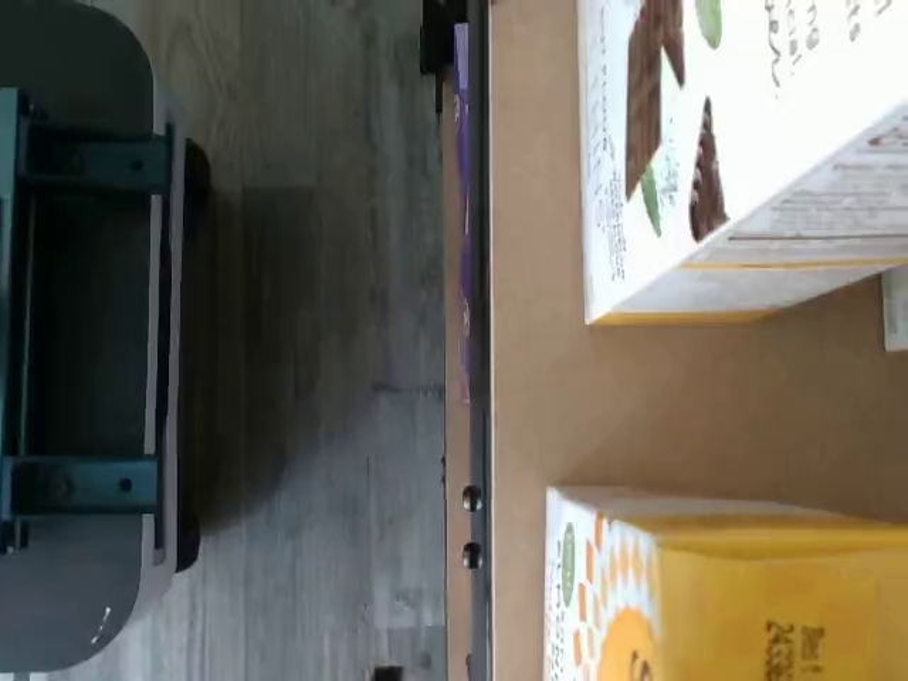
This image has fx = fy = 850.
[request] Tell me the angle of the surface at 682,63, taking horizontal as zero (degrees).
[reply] 89 deg.
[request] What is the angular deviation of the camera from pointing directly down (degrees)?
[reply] 7 deg.
